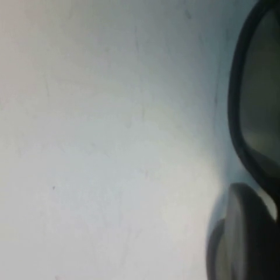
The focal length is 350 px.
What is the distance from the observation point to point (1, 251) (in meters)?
0.152

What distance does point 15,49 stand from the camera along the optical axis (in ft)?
0.393

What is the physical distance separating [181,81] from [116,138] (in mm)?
31

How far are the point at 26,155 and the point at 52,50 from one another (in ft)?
0.136

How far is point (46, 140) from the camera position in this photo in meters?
0.131

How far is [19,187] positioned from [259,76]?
0.321 feet

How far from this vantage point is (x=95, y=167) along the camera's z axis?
0.133m

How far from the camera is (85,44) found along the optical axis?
0.382 ft

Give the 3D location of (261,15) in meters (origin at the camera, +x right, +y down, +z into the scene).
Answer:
(0.036, -0.037, 0.105)

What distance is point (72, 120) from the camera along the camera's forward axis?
0.127 m

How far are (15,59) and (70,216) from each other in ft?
0.211

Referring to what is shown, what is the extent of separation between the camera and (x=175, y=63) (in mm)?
116

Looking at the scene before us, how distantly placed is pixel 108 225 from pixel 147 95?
0.057 m

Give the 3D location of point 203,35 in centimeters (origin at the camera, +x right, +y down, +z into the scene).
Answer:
(2.0, -3.3, 11.1)

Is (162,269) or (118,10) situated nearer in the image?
(118,10)

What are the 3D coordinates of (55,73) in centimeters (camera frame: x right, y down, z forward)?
(-2.9, -2.3, 12.1)

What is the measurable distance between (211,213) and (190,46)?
62mm

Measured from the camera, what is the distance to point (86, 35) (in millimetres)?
115

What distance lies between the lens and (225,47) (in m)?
0.111
